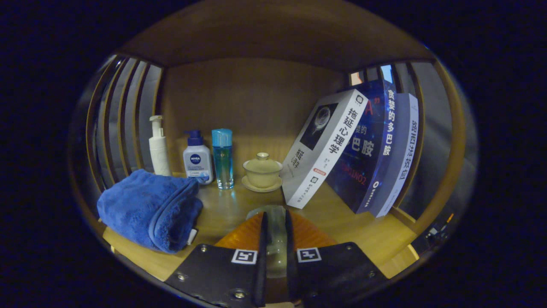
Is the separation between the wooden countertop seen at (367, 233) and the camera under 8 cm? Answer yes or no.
no
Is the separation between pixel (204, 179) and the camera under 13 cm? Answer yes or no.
no
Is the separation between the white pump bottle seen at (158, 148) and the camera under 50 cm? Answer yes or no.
yes
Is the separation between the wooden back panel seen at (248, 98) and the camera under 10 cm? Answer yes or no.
no
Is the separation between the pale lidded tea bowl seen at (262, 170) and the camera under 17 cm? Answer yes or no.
no
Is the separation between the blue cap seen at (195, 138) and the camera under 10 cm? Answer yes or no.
no
